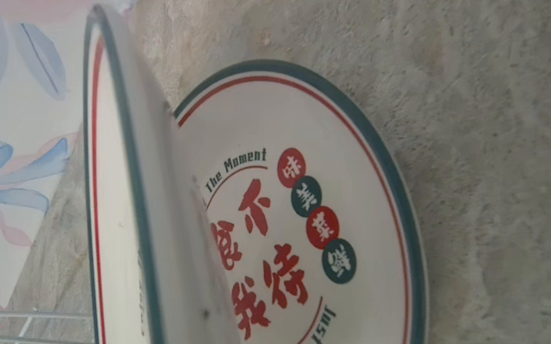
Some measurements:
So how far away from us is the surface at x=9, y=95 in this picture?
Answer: About 0.386 m
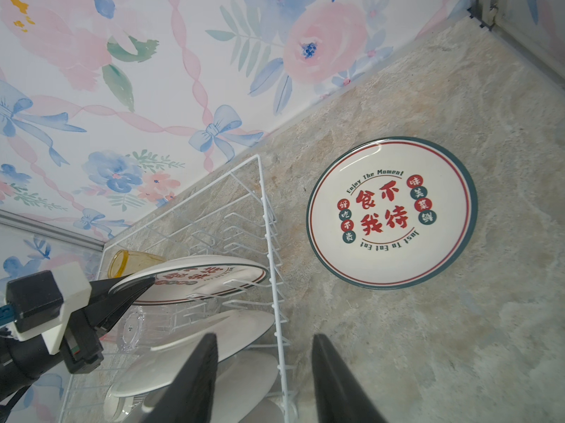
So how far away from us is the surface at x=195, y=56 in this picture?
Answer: About 0.412 m
